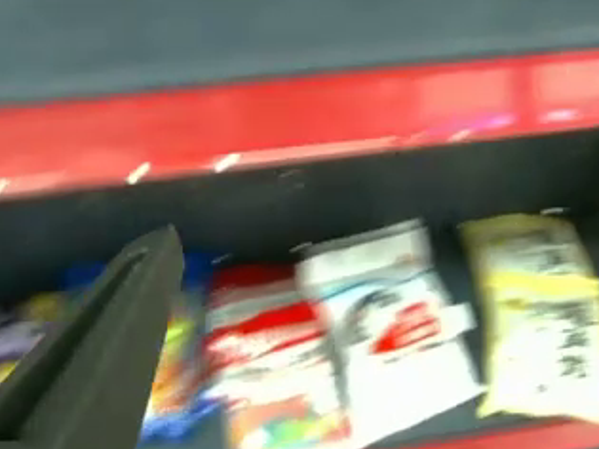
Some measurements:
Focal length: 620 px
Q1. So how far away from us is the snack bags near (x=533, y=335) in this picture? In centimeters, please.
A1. Looks like 64.5 centimeters.

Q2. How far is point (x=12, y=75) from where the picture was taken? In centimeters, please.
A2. Depth: 34.5 centimeters.

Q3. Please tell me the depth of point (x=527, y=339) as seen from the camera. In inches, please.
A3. Somewhere near 25.3 inches.

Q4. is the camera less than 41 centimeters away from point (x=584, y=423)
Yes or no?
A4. No.

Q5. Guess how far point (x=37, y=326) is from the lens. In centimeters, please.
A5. 73.4 centimeters.

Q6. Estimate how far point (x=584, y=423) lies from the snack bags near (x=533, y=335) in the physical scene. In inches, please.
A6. I get 4.2 inches.

